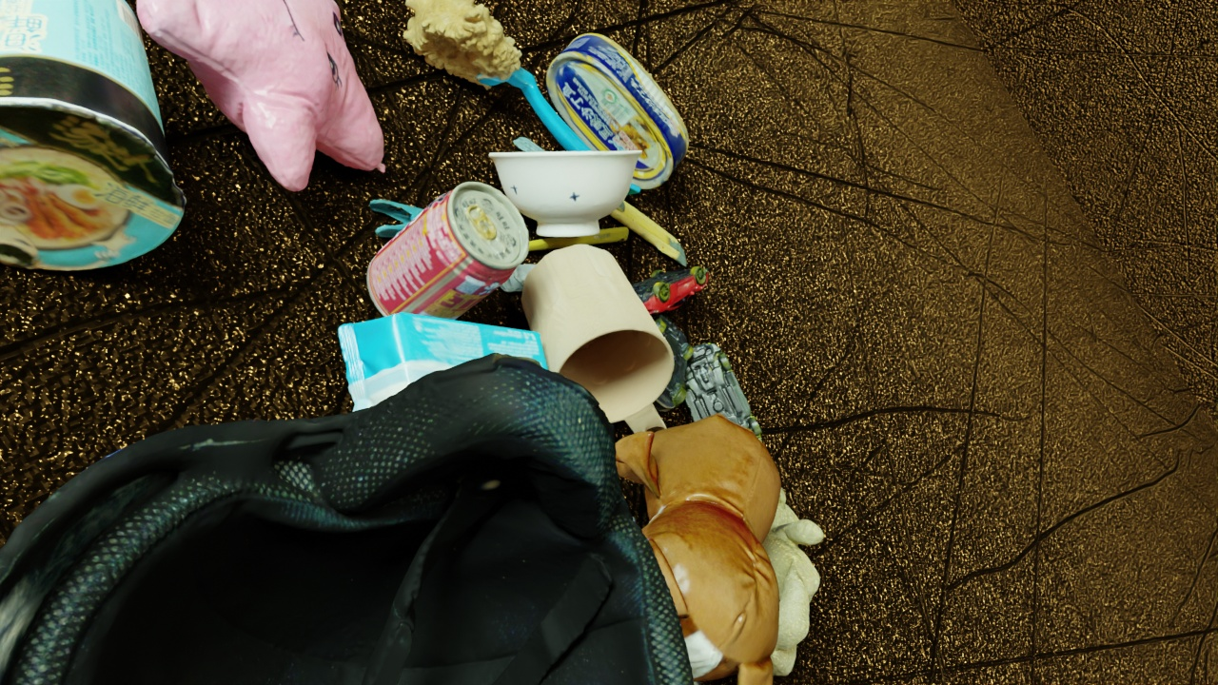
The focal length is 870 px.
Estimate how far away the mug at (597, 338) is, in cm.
62.2
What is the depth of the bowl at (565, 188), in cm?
68.1
